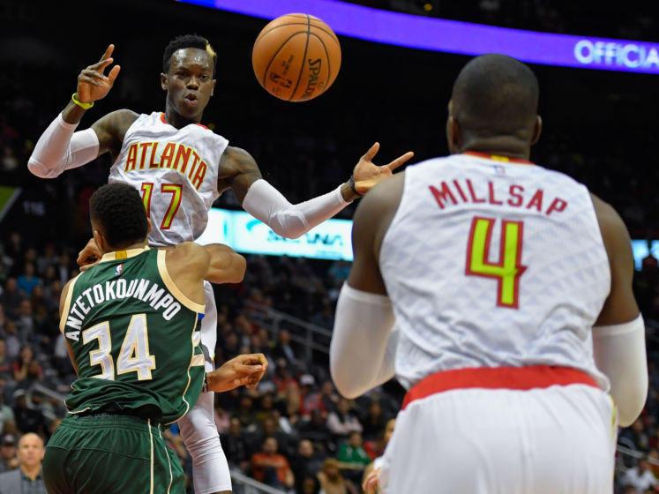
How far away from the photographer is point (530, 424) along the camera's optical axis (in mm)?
2289

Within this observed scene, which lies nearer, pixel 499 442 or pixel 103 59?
pixel 499 442

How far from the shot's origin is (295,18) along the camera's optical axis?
5.89 m

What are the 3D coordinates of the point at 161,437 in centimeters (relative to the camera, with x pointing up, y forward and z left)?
(-76, 384, 67)

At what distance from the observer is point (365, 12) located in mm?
20901

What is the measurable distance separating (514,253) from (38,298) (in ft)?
43.6

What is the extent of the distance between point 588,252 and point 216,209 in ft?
60.4

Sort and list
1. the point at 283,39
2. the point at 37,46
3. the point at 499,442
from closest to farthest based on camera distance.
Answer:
the point at 499,442, the point at 283,39, the point at 37,46

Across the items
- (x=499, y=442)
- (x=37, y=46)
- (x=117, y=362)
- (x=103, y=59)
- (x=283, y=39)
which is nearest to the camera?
(x=499, y=442)

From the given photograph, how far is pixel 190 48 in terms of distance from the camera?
5168 mm

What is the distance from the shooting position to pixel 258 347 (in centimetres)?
1622

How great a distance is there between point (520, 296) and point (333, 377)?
60 cm

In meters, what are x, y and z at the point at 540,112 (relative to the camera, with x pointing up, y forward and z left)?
(3.91, 28.26, -6.13)

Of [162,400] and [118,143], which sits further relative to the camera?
[118,143]

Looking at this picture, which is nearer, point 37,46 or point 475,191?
point 475,191

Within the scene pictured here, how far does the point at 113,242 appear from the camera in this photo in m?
3.89

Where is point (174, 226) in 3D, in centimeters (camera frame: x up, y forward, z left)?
(10, 483, 78)

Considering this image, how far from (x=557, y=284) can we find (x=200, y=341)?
232 cm

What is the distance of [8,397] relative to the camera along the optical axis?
39.1 ft

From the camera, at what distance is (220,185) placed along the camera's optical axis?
5130mm

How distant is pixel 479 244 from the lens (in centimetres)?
242

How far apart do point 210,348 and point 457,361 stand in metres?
2.58

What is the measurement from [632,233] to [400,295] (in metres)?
23.2
